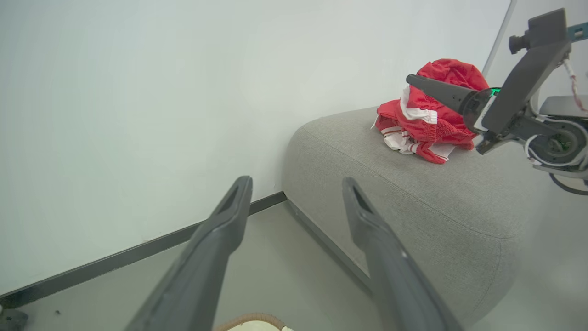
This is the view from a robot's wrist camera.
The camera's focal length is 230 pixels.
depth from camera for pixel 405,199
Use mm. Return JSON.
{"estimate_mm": 398}
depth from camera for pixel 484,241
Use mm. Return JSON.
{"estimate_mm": 332}
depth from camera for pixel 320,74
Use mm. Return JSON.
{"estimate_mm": 650}
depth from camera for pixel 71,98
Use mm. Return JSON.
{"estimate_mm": 356}
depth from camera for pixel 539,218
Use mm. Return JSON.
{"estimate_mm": 371}
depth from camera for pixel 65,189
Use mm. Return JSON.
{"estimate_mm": 413}
